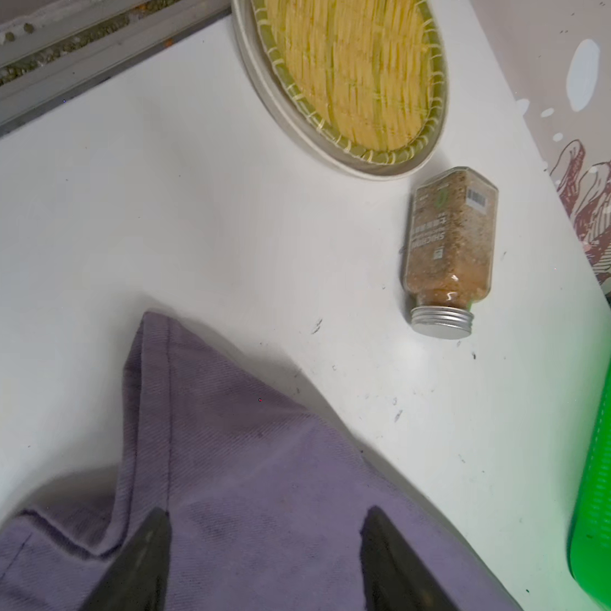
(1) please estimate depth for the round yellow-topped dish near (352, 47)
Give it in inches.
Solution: 11.1 inches.
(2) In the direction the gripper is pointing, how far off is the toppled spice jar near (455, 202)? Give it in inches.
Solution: 8.4 inches.
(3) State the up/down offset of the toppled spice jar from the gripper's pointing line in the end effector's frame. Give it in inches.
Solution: 1.3 inches up.
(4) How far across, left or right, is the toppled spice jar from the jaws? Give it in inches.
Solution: 5.5 inches to the right.
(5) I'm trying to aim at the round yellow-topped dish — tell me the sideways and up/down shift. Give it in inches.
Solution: 2.6 inches to the right, then 5.1 inches up.
